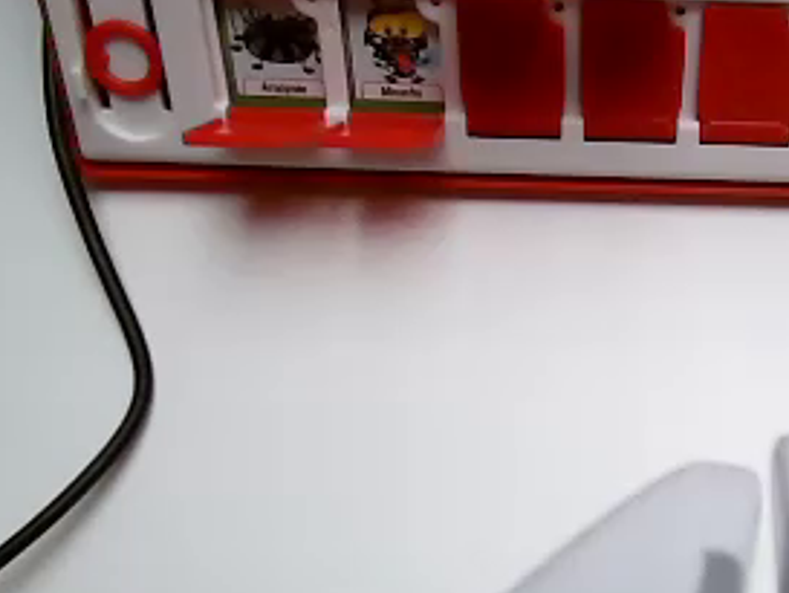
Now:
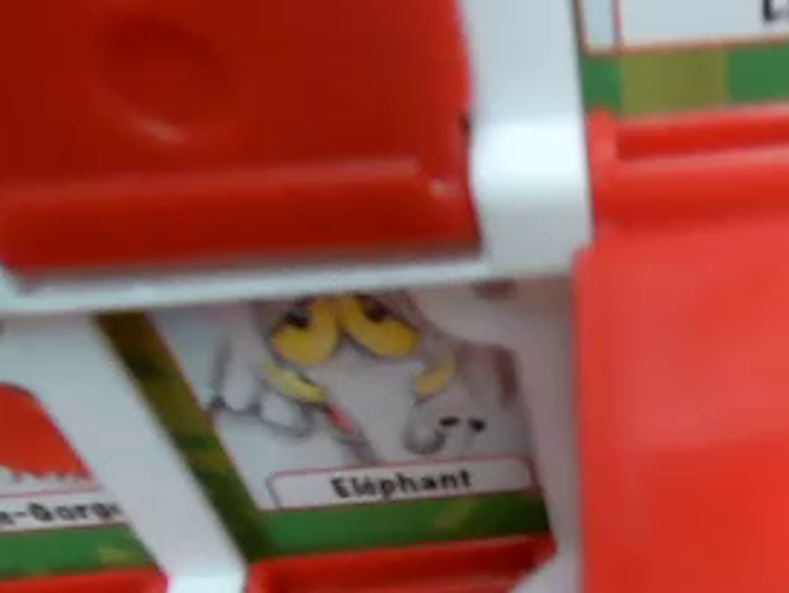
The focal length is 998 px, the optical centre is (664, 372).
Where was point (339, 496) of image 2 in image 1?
out of view
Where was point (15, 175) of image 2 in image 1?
out of view
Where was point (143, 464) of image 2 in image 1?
out of view
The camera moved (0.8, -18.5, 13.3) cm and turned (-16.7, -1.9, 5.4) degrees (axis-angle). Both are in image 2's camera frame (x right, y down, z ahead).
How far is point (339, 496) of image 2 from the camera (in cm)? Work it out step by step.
Same point in image 1: out of view, so can't triangulate
Depth ≈ 8.2 cm
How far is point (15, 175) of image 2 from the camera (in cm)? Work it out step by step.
Same point in image 1: out of view, so can't triangulate
Depth ≈ 4.8 cm
